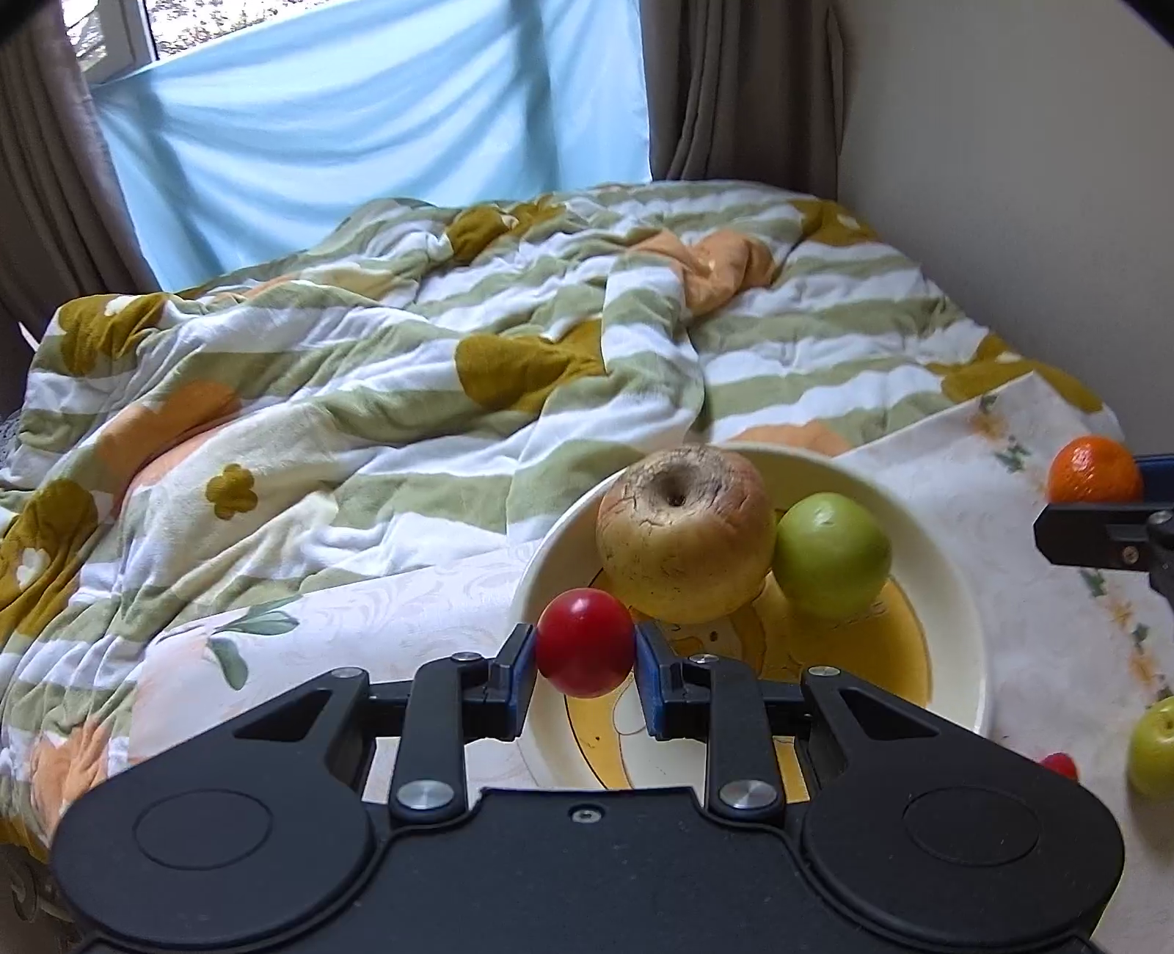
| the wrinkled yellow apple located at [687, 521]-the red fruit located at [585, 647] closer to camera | The red fruit. |
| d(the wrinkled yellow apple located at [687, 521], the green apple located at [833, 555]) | 2.4 in. |
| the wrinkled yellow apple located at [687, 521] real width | 2.6 in. |
